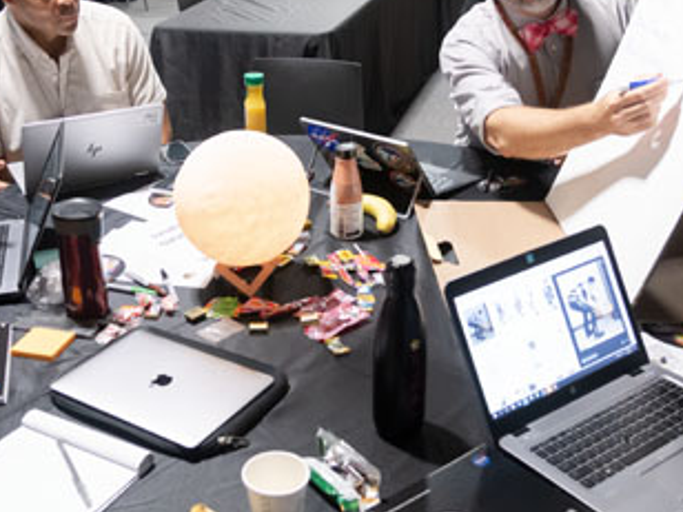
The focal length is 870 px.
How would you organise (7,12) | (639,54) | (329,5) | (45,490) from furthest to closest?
(329,5), (7,12), (639,54), (45,490)

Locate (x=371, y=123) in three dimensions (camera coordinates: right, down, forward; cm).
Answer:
(15, -69, 453)

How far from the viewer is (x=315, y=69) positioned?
2895 millimetres

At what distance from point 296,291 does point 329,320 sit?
0.13m

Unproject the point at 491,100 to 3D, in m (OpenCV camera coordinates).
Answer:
(0.37, -0.39, 2.21)

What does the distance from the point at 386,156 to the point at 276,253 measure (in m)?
0.40

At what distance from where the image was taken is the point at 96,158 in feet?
6.84

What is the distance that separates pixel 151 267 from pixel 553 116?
0.96 meters

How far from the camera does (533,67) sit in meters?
2.43

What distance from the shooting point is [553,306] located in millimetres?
1347

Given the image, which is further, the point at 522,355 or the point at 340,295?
the point at 340,295

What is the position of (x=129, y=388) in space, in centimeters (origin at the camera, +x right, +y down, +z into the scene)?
(-34, 21, 138)

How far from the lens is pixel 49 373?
1.46 metres

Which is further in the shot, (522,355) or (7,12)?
(7,12)

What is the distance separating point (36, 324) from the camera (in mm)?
1611

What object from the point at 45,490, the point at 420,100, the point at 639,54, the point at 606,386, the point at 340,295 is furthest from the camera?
the point at 420,100

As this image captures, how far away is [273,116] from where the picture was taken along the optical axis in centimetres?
297

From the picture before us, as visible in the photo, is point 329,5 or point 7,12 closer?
point 7,12

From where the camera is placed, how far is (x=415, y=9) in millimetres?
5380

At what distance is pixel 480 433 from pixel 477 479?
0.11 m

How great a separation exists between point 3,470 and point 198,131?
10.3ft

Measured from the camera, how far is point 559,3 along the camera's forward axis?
243cm

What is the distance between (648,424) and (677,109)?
0.74 meters
